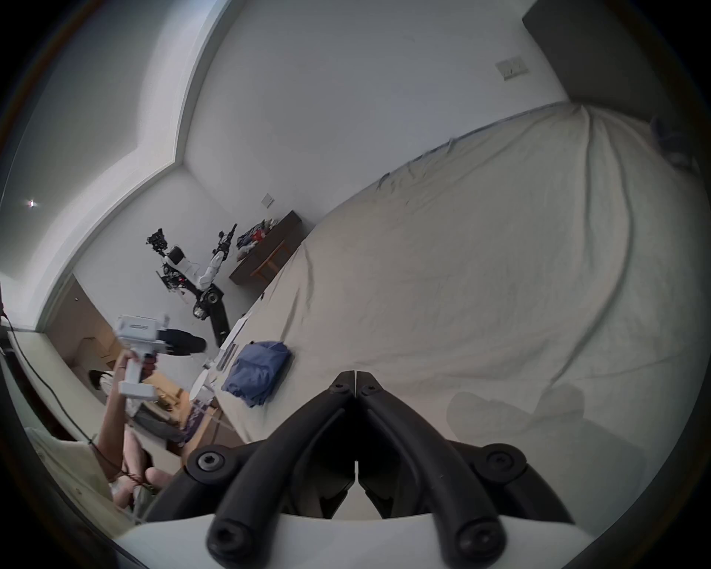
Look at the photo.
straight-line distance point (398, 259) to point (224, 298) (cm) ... 232
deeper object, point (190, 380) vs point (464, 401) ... point (190, 380)
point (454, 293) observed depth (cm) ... 29
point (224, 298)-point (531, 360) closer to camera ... point (531, 360)
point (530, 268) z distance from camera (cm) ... 22
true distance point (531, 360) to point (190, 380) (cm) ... 247
